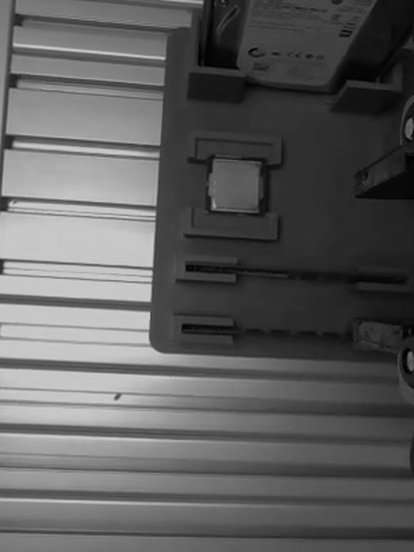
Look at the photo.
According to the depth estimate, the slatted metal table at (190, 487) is 33cm from the camera.
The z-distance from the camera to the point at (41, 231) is 34cm.
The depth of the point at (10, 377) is 33cm.
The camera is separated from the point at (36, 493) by 33cm.
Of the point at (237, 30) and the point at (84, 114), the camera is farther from the point at (84, 114).
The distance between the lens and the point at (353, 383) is 35cm.
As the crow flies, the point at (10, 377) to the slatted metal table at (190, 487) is 13cm.
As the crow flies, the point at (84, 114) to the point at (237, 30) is 12cm.
